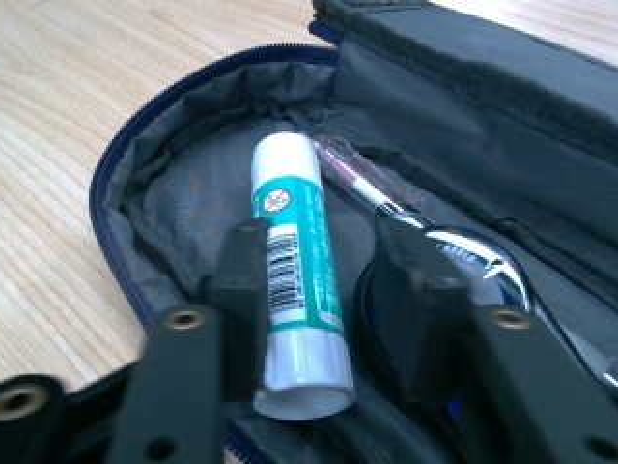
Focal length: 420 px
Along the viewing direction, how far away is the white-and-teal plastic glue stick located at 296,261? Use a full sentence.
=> The white-and-teal plastic glue stick located at 296,261 appears at a camera distance of 10.3 centimetres.
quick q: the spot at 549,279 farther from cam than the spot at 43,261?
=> no
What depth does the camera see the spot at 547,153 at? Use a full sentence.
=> The estimated depth of the spot at 547,153 from the camera is 13.9 centimetres.
